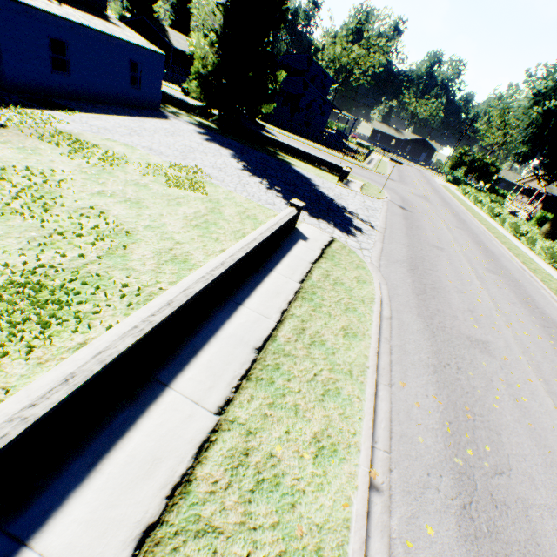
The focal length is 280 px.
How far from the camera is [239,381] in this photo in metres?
4.25

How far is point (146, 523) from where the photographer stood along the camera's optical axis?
268 centimetres

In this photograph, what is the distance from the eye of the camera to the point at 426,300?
29.0 feet

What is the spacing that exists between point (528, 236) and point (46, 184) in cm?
3223

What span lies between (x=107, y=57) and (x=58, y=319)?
63.5 ft

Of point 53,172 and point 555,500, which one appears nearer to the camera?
point 555,500

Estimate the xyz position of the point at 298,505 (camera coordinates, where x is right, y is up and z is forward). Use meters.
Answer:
(0.23, -2.59, 3.19)

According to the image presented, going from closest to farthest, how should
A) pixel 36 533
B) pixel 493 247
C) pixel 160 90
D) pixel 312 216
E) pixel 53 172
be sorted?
1. pixel 36 533
2. pixel 53 172
3. pixel 312 216
4. pixel 493 247
5. pixel 160 90

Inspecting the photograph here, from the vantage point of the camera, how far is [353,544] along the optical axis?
3.05 meters

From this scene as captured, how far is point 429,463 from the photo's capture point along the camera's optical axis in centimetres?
427

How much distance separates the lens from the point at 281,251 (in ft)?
26.9

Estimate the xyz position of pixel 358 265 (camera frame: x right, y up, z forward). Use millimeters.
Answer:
(2627, 445, 9188)

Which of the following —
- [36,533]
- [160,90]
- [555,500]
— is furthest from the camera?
[160,90]

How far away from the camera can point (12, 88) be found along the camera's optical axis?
1309 centimetres

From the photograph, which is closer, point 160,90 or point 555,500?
point 555,500

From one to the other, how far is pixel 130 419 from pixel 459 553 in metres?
4.34

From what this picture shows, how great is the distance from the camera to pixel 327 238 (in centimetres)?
1022

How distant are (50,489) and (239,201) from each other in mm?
9539

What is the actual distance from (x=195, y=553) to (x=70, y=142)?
12.7 metres

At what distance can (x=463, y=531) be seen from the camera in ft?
11.9

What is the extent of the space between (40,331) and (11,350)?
373mm

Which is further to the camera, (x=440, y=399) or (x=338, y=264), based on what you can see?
(x=338, y=264)

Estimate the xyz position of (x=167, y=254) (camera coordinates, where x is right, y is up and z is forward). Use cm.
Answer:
(-258, 56, 647)
